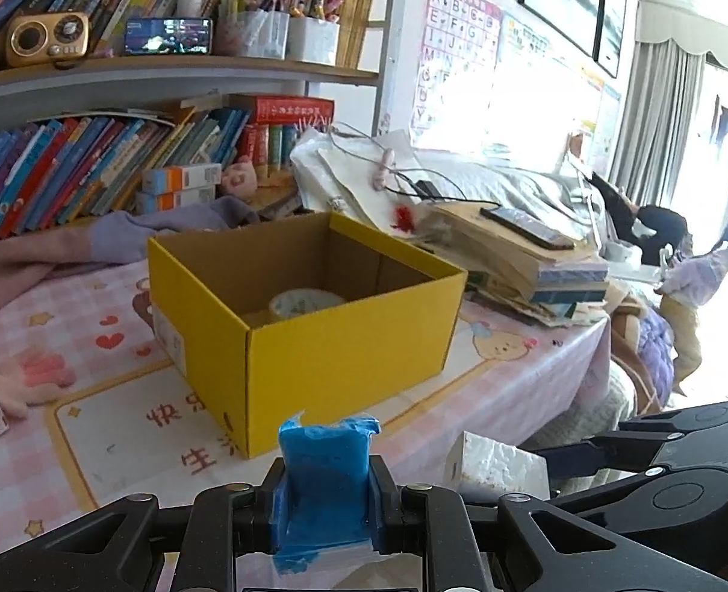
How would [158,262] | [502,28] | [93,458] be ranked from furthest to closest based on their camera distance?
[502,28] > [158,262] > [93,458]

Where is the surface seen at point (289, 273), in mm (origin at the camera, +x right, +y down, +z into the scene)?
(-90, -28, 542)

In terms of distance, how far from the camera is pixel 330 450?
0.391 feet

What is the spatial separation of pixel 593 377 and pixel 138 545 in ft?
2.81

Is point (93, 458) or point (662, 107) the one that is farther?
point (662, 107)

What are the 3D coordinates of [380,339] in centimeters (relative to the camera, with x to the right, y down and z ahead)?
(1.4, 3.5, 37.0)

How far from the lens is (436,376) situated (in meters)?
0.47

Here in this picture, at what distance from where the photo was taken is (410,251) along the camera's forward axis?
1.545 feet

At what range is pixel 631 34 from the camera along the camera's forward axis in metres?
2.59

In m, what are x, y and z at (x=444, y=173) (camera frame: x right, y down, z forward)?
(0.259, -0.393, 1.393)

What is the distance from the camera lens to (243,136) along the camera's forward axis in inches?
34.02

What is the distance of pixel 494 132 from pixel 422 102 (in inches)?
20.27

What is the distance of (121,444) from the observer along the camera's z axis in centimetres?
30.9

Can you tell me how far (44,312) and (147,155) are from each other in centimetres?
38.4

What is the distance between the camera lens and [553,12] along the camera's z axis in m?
1.77

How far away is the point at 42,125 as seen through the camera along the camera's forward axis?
569 millimetres

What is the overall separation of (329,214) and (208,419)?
29.7 cm

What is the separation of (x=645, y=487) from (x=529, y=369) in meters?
0.39

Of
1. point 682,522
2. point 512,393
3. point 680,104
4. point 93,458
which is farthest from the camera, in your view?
point 680,104

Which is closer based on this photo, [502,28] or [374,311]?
[374,311]

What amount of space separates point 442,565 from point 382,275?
449 mm

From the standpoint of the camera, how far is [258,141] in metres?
0.92

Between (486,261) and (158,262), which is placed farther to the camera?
(486,261)
